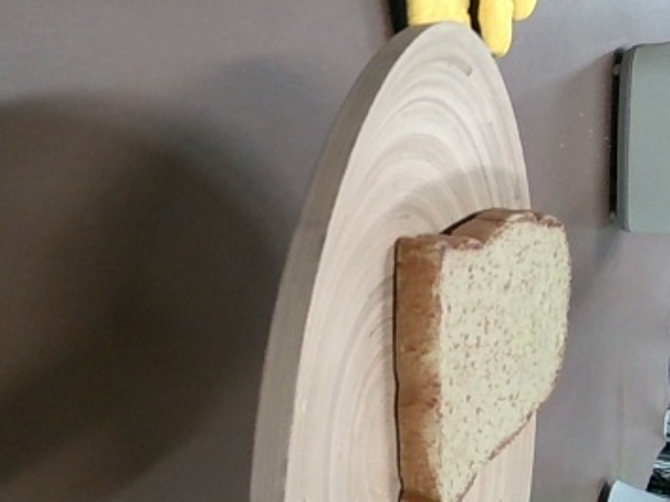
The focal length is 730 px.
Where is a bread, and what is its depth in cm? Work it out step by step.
Pixel: (485, 285)
Edges: (482, 212), (482, 467)
Size in the image = 467 - 212 = 255 px
Physical size: about 9.1 cm
Distance = focal length * physical size / size in the image = 730 * 9.1 / 255 = 26.1 cm
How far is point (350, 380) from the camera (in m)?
0.202
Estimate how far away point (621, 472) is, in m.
1.270
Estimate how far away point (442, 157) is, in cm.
23.8
